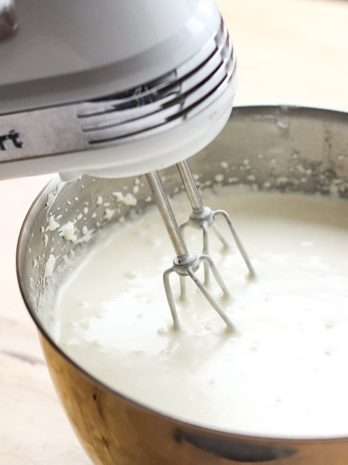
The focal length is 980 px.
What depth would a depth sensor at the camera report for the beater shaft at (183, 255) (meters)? around 0.636 m
